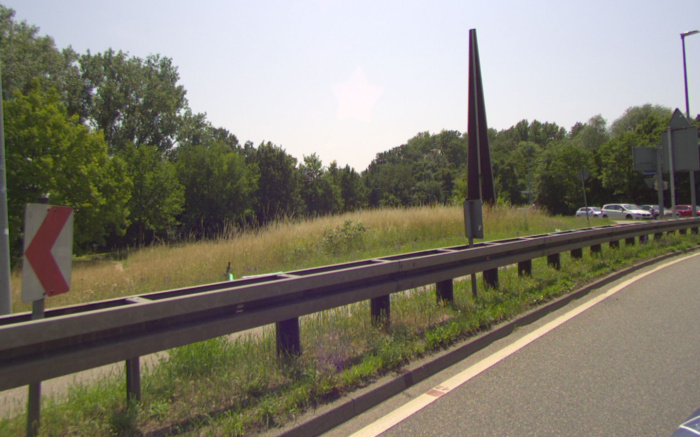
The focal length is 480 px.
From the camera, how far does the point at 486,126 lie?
101ft

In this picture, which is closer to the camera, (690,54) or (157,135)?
(690,54)

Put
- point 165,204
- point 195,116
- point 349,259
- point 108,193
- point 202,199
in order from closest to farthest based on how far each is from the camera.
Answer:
point 349,259 → point 108,193 → point 165,204 → point 202,199 → point 195,116

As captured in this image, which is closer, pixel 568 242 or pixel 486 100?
pixel 568 242

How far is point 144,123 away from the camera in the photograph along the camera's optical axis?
6765 cm

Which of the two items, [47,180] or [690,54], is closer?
[690,54]

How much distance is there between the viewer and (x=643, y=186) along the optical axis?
252ft

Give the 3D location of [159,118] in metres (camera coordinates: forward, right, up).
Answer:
(76.00, -31.26, 15.76)

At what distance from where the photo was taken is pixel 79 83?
2441 inches

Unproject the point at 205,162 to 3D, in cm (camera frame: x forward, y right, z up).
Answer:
(5760, -1776, 665)

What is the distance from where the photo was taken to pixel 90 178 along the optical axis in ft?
132

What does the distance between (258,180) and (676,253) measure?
63340 millimetres

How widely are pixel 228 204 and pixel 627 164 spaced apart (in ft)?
172

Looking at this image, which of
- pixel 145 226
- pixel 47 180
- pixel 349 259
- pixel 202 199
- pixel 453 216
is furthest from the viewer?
pixel 202 199

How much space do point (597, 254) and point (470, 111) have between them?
71.7 feet

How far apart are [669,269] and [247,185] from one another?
5492cm

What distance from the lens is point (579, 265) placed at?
31.2ft

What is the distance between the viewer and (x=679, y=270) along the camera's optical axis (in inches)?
400

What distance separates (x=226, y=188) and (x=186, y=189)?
275 inches

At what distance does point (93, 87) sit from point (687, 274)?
76820 millimetres

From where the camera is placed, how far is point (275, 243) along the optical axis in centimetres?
1313

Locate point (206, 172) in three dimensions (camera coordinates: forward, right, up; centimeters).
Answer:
(5751, -1768, 536)

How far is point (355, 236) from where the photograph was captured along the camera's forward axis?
15.5 meters
